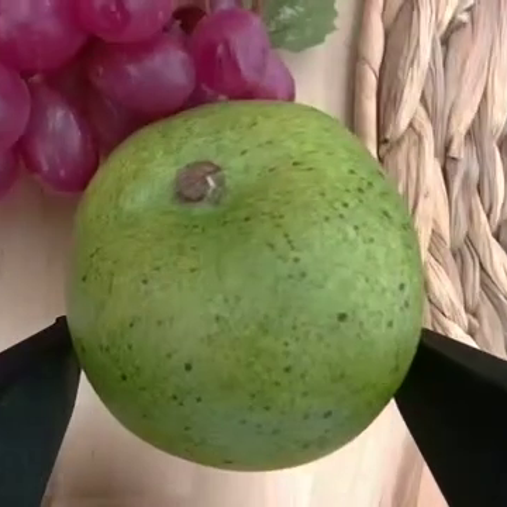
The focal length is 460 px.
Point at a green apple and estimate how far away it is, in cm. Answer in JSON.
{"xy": [244, 282], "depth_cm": 7.1}
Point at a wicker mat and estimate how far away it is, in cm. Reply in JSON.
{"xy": [424, 155], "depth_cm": 13.9}
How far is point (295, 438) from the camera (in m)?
0.08
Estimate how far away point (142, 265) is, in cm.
7.4
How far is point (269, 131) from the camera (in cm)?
7.7
